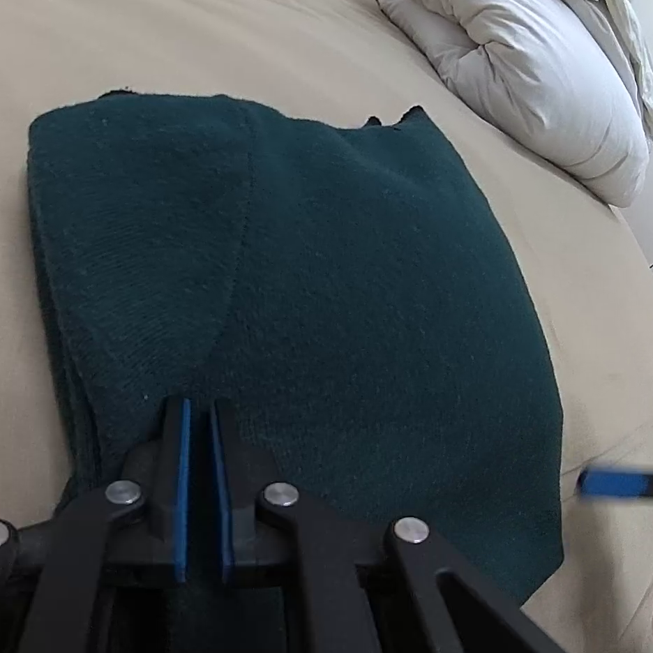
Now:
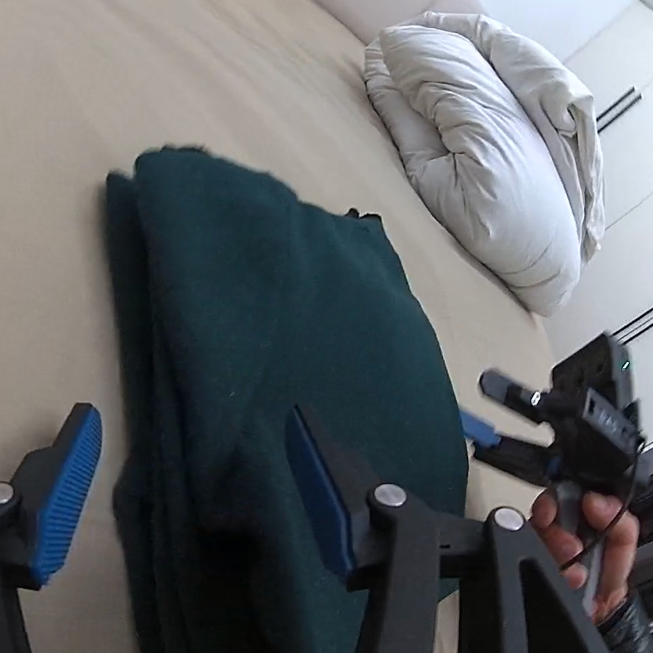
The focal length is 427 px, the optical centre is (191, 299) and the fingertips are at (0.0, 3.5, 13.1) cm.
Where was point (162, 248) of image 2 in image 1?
[48, 229]
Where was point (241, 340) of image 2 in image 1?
[170, 322]
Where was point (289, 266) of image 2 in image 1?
[257, 200]
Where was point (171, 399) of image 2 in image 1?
[81, 412]
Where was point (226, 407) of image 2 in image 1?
[139, 416]
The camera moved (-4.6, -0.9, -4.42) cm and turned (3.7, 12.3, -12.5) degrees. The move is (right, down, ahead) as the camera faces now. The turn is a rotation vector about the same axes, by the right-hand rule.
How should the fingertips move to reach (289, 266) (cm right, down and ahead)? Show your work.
Same point in image 1: (257, 200)
Lens distortion: small
Corrected for the turn = (257, 200) rotated by (-3.7, -12.3, 12.5) degrees = (182, 236)
Shift in x = 182 - 289 = -107 px
Pixels from centre = 182 - 191 = -9 px
Depth = (focal length * move right - pixels from centre * move ahead) / shift = (427 * (-4.6) - (-9) * (-4.42)) / (-107) = (-1964.2 - 39.78) / (-107) = -2003.98 / (-107) = 18.7 cm
Right of the camera = (x - centre x) * depth / focal length = (289 - 191) * 18.7 / 427 = 4.3 cm
Down from the camera = (y - centre y) * depth / focal length = (266 - 299) * 18.7 / 427 = -1.4 cm
From the fingertips = (right, down, depth) - fingertips = (4.3, -1.4, 18.7) - (0.0, 3.5, 13.1) = (4.3, -4.9, 5.6) cm
Between the fingers? no
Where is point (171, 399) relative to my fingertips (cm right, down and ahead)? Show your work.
Same point in image 1: (81, 412)
Lens distortion: small
Corrected for the turn = (81, 412) rotated by (-3.7, -12.3, 12.5) degrees = (-55, 413)
Shift in x = -55 - 171 = -226 px
Pixels from centre = -55 - 191 = -246 px
Depth = (focal length * move right - pixels from centre * move ahead) / shift = (427 * (-4.6) - (-246) * (-4.42)) / (-226) = (-1964.2 - 1087.32) / (-226) = -3051.52 / (-226) = 13.5 cm
Right of the camera = (x - centre x) * depth / focal length = (171 - 191) * 13.5 / 427 = -0.6 cm
Down from the camera = (y - centre y) * depth / focal length = (399 - 299) * 13.5 / 427 = 3.2 cm
From the fingertips = (right, down, depth) - fingertips = (-0.6, 3.2, 13.5) - (0.0, 3.5, 13.1) = (-0.6, -0.3, 0.4) cm
Between the fingers? maybe
